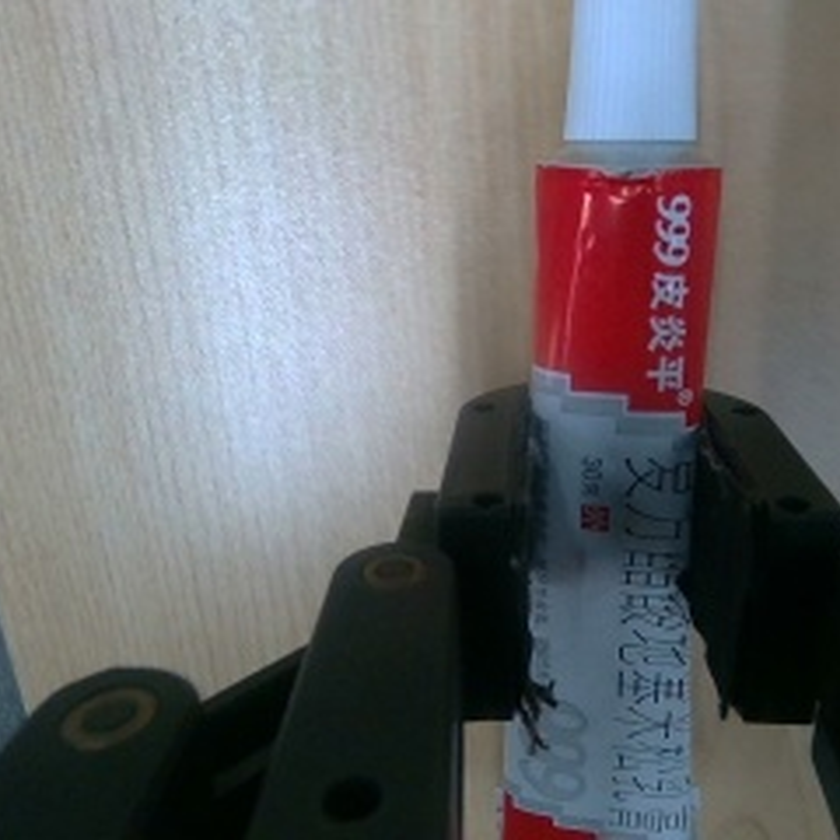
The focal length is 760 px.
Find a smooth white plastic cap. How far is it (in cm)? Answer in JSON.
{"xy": [635, 68], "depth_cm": 7.8}
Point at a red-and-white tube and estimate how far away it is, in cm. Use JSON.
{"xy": [628, 299], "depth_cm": 8.2}
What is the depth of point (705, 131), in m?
0.106
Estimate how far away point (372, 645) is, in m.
0.063
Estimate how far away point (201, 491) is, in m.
0.119
